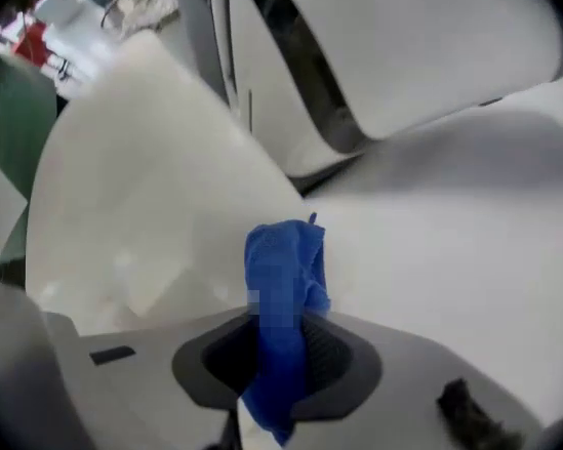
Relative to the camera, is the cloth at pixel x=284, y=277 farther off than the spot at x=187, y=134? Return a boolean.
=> false
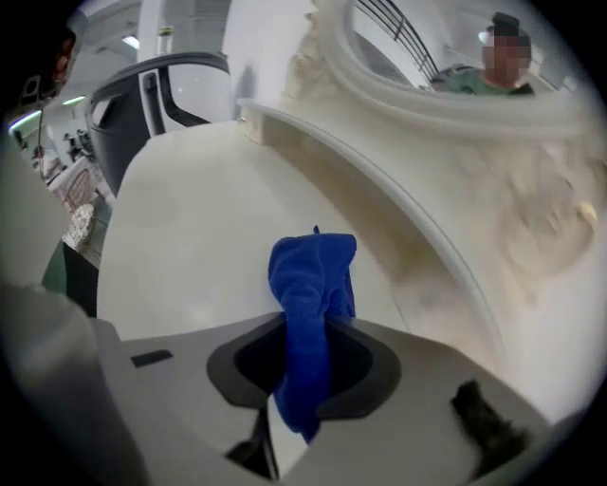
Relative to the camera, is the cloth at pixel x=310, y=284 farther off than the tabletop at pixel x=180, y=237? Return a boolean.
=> false
